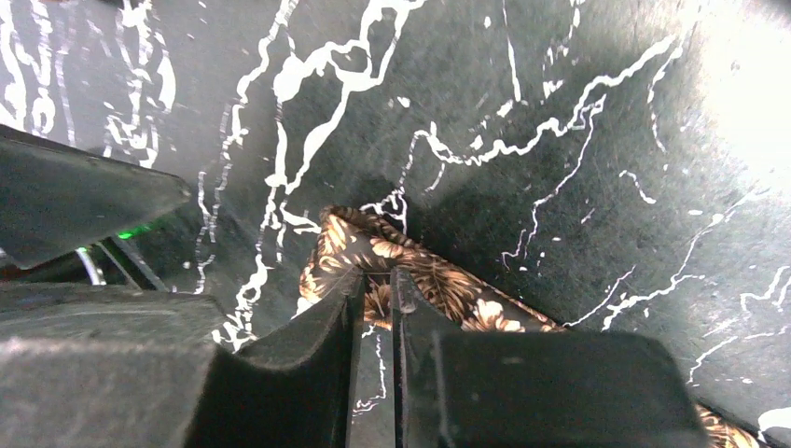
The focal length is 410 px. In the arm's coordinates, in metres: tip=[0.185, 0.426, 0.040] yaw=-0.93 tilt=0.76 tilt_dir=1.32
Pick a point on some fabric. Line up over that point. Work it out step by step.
Fabric: at (361, 243)
Going straight down, the gripper lands at: (376, 274)
Gap right in the picture ≈ -0.007 m
Gap up in the picture ≈ 0.011 m
Picture right, in the arm's axes = (cos(yaw), sin(yaw)) = (cos(-0.93), sin(-0.93)) = (0.598, -0.802)
Picture up, in the arm's axes = (-sin(yaw), cos(yaw)) = (0.802, 0.598)
Move = gap right × picture right + gap up × picture up = -0.007 × (0.598, -0.802) + 0.011 × (0.802, 0.598) = (0.005, 0.012) m
Target = tip + move = (0.185, 0.426) + (0.005, 0.012) = (0.190, 0.438) m
Distance to move = √(0.005² + 0.012²) = 0.013 m
Already lined up (within 0.02 m)? 0.013 < 0.02, so yes
